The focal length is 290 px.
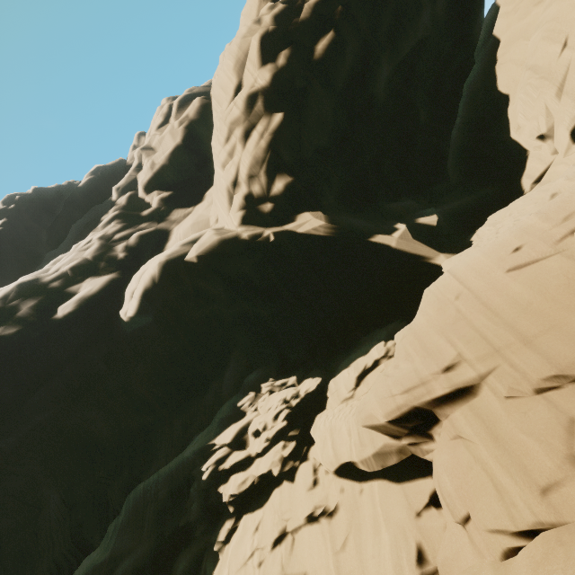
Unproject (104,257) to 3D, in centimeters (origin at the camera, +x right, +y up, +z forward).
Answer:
(-2150, 354, 3381)

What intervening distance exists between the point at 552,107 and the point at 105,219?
46.6m

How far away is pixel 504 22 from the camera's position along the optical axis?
16281 millimetres

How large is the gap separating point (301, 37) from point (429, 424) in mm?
28636

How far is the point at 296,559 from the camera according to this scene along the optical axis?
33.6 ft

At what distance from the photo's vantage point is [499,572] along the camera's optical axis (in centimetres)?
415

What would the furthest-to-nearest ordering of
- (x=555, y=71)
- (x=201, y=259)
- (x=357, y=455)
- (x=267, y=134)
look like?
(x=267, y=134)
(x=201, y=259)
(x=555, y=71)
(x=357, y=455)

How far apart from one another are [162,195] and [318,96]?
944 inches

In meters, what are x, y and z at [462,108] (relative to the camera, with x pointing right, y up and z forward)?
(11.69, 11.99, 19.23)

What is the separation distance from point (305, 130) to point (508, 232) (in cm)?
1792

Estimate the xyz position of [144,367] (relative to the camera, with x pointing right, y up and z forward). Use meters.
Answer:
(-11.17, -6.27, 22.41)

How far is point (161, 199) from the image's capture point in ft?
122

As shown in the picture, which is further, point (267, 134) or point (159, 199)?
point (159, 199)

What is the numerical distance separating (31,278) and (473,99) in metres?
46.5

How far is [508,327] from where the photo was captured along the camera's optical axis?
27.5ft

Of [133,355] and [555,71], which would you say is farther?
[133,355]

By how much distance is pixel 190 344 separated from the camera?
74.9ft

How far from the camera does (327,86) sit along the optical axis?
2248cm

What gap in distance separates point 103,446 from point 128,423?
10.0ft

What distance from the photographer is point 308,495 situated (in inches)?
442

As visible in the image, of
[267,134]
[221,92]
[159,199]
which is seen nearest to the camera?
[267,134]

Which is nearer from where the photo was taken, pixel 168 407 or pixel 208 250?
pixel 208 250

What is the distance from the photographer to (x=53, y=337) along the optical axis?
2636cm
